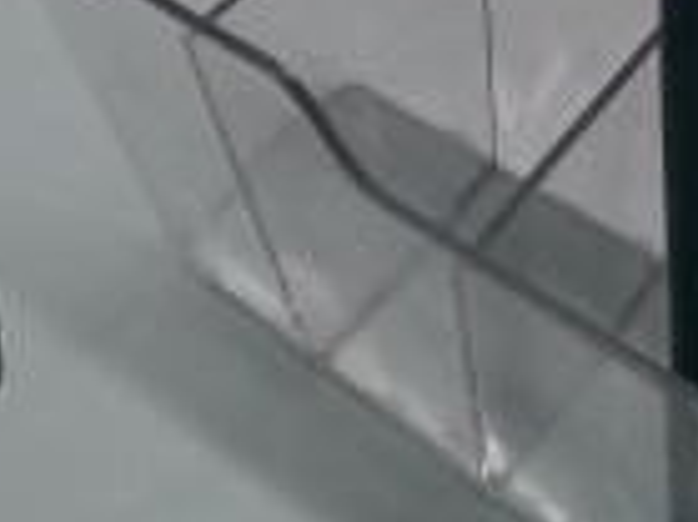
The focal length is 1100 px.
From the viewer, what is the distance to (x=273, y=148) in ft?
0.46

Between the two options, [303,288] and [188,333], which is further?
[188,333]

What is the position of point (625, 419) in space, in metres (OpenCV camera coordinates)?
(0.032, 0.018, 0.127)

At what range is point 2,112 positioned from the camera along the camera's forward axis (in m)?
0.26

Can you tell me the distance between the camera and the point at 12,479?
0.21 m

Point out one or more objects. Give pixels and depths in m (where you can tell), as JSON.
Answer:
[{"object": "clear plastic organizer", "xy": [534, 153]}, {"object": "paintbrush", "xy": [690, 107], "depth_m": 0.140}]

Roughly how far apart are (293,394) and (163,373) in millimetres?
27

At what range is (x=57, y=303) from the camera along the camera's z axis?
23.4 cm

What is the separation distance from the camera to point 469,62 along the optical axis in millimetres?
199

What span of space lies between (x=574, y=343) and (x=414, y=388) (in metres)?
0.07

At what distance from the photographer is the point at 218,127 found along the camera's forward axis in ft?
0.49

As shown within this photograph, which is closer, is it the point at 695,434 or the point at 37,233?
the point at 695,434

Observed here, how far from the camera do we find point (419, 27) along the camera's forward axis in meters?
0.18

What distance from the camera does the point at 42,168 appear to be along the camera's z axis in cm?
25.3

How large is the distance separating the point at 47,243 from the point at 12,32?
6.8 centimetres

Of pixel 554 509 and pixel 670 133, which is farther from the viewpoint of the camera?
pixel 554 509

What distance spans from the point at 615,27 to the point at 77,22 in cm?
8.6

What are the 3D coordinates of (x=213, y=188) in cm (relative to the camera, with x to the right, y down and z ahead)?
(-2.1, -1.2, 17.4)
